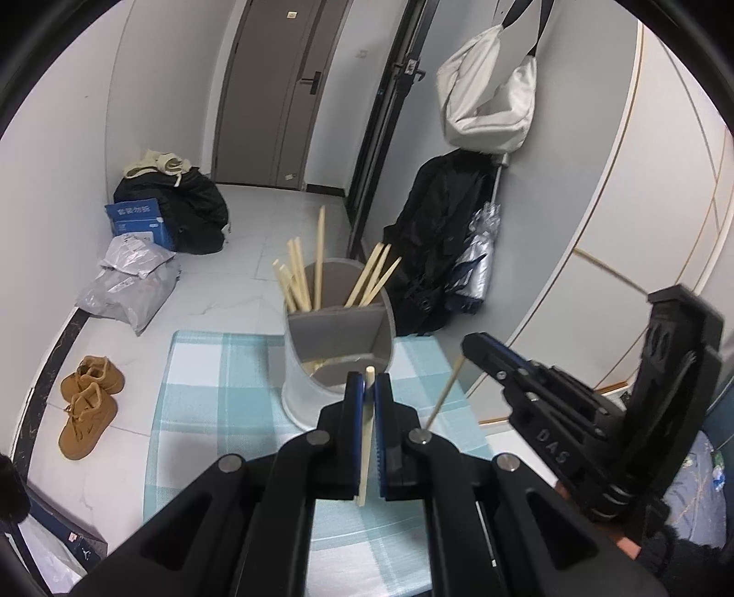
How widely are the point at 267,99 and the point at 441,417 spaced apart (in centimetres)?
249.8

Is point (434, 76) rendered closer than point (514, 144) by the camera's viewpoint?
No

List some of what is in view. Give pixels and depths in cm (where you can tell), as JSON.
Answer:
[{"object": "grey door", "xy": [270, 92], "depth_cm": 168.0}, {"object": "dark coat", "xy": [436, 239], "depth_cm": 52.8}, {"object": "blue-and-white checked tablecloth", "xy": [206, 376], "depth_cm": 33.2}, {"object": "grey utensil holder", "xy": [321, 367]}, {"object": "black bag", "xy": [188, 211], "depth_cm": 100.7}, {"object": "single pale chopstick", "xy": [365, 441]}]

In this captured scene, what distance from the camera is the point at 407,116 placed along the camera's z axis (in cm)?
96.6

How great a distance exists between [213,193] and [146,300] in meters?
0.596

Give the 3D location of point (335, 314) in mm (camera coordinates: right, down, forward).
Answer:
(-32, 1, 281)

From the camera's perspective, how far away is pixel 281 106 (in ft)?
5.861

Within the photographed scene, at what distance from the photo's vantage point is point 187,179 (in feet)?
3.136

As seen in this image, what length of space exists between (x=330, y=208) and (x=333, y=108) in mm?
889

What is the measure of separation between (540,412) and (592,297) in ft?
1.691

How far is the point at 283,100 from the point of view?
1.755 meters

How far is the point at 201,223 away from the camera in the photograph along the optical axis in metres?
1.091

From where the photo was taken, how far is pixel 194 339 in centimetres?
37.0

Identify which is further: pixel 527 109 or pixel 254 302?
pixel 254 302

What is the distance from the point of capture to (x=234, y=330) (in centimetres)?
95.1

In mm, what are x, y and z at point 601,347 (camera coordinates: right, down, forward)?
(622, 92, 556)

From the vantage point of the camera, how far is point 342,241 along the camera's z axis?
170.2cm

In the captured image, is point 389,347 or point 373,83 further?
point 373,83
